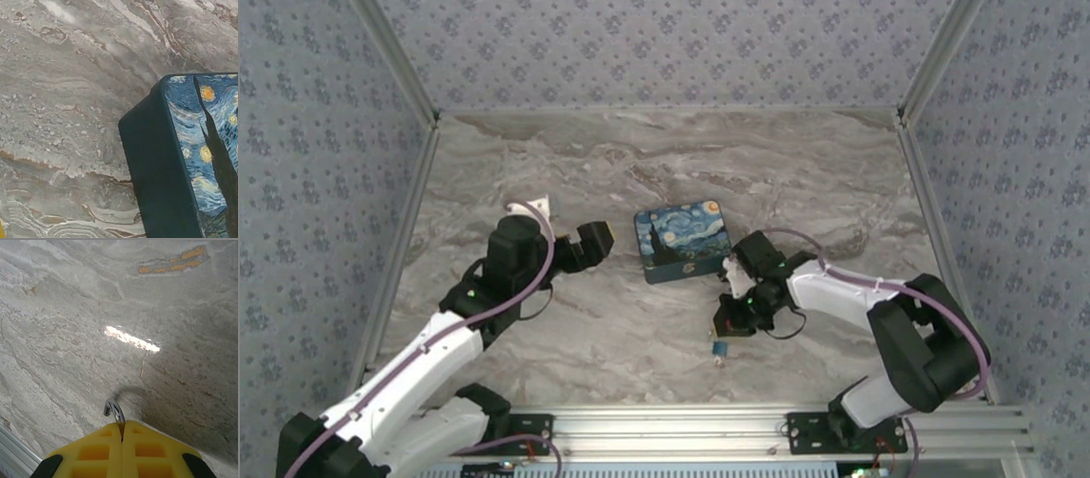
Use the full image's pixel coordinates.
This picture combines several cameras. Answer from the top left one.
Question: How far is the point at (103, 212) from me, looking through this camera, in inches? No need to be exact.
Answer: I'd estimate 11in.

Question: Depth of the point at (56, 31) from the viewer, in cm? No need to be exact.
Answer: It's roughly 32cm from the lens.

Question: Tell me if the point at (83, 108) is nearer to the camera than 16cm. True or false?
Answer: False

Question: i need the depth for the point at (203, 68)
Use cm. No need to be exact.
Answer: About 38cm.

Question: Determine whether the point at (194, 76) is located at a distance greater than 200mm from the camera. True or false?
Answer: True

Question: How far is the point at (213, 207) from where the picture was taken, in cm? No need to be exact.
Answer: The camera is 23cm from the point at (213, 207).

